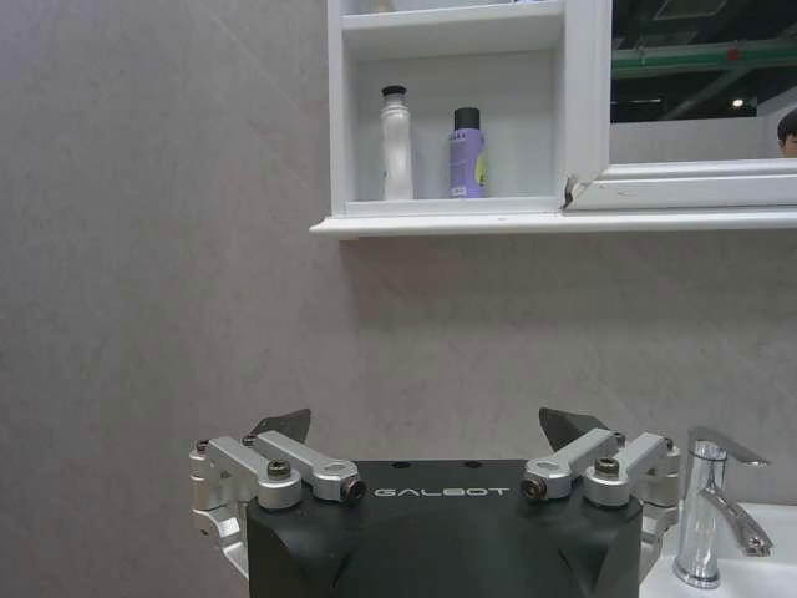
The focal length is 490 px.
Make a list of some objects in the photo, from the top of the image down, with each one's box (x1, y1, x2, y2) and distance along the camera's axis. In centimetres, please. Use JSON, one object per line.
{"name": "white wall cabinet", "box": [311, 0, 797, 238], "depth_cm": 65.3}
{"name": "white bottle", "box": [381, 86, 415, 201], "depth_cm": 61.5}
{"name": "purple bottle", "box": [450, 107, 487, 198], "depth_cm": 62.6}
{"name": "silver faucet", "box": [674, 427, 773, 589], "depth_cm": 60.4}

